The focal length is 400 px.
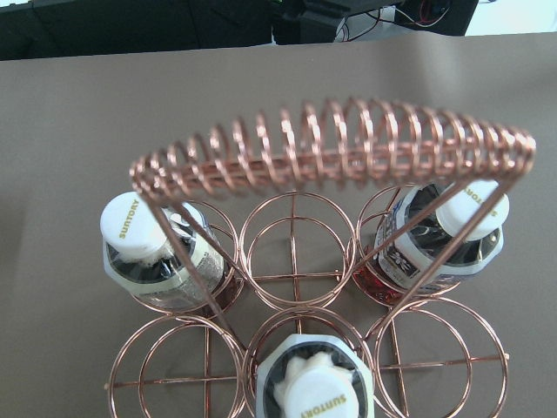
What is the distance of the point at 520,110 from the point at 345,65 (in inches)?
8.32

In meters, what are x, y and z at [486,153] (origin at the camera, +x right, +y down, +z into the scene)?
(0.047, -0.013, 0.092)

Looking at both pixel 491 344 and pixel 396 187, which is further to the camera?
pixel 396 187

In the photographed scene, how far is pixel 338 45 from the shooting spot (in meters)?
0.51

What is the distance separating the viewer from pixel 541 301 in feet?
1.28

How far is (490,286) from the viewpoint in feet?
1.30

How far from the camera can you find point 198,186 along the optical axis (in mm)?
91

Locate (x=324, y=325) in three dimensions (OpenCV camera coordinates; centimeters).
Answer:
(4.3, 10.7, 38.2)

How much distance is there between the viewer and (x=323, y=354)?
0.656ft

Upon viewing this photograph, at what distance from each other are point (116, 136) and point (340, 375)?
1.290ft

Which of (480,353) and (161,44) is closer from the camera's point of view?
(480,353)

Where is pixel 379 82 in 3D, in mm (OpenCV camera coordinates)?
(121, -156, 490)

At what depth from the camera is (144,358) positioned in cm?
37.7

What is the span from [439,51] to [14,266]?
545 millimetres

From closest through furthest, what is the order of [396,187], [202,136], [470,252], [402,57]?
1. [470,252]
2. [396,187]
3. [202,136]
4. [402,57]

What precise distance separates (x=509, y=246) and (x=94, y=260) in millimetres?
423

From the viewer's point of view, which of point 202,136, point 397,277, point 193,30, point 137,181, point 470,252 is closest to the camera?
point 137,181

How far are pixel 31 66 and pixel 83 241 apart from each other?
0.26 metres

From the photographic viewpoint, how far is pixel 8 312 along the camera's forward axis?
39.4cm

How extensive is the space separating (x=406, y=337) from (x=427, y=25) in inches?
18.92

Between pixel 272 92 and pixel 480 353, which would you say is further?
pixel 272 92

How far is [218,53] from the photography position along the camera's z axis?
0.51m

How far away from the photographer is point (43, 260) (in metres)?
0.41
